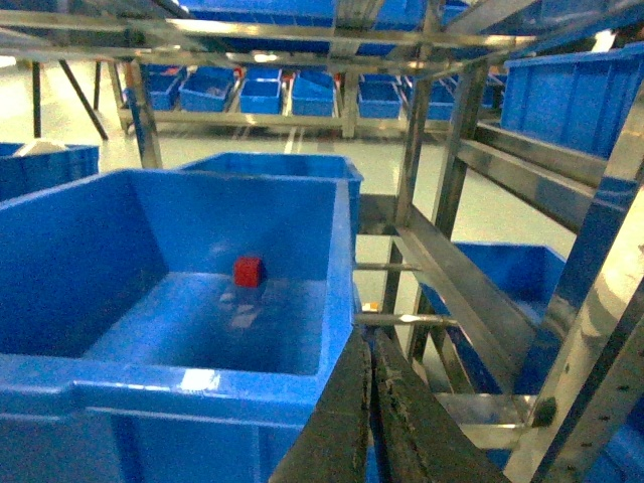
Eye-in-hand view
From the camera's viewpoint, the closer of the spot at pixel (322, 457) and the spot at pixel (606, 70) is the spot at pixel (322, 457).
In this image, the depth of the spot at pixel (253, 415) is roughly 0.170 meters.
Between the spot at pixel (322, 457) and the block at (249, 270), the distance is 0.579 meters.
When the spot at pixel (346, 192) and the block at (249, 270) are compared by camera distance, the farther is the block at (249, 270).
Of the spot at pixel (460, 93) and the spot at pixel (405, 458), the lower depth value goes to the spot at pixel (405, 458).
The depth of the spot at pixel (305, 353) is 0.488 meters.
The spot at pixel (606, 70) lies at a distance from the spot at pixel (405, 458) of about 0.817 meters.
